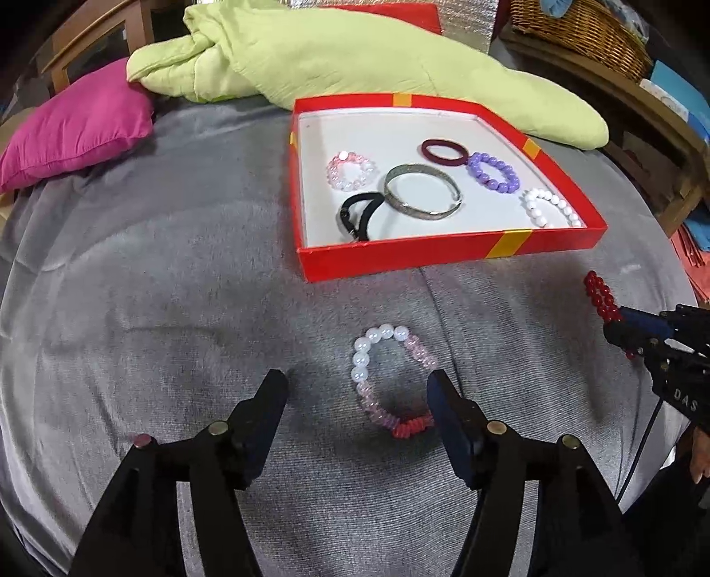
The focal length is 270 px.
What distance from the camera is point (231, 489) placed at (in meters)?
0.052

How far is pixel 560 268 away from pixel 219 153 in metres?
0.365

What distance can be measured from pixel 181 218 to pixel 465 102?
387mm

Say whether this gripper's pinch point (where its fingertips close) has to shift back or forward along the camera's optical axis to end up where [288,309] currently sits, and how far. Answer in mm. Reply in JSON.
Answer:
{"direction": "forward", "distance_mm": 19}

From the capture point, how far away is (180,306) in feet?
0.488

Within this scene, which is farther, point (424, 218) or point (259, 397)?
point (424, 218)

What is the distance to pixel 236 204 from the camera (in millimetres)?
199

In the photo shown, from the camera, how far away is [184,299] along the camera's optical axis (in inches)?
5.97

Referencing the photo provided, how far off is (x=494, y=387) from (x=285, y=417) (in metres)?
0.108

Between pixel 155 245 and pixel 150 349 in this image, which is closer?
pixel 150 349

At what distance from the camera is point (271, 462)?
4.24 inches

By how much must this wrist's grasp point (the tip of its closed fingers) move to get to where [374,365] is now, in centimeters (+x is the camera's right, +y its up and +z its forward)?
(1.0, 0.4, 0.3)

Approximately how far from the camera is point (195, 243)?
17.7 centimetres

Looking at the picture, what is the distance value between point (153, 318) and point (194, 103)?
0.374 metres

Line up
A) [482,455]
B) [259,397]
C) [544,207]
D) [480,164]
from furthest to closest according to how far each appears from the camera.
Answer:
[480,164] → [544,207] → [259,397] → [482,455]

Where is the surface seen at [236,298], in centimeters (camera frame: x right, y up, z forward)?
(-7.1, 0.4, 15.3)

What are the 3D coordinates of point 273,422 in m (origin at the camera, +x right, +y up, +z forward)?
(-0.029, -0.043, 0.090)

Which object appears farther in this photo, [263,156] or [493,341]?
[263,156]

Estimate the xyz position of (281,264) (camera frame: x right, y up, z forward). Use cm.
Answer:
(-4.6, 2.5, 16.7)

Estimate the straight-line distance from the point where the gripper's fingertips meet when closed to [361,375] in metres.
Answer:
0.004

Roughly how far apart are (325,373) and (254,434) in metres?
0.062

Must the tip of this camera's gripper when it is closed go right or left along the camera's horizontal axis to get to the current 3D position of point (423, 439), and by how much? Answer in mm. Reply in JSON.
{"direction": "right", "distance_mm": 33}

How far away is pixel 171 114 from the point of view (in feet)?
0.943

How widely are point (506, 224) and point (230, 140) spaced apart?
1.070 feet

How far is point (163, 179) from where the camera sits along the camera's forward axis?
23.9cm

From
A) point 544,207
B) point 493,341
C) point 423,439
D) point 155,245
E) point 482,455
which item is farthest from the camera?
point 544,207

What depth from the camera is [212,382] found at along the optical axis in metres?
0.125
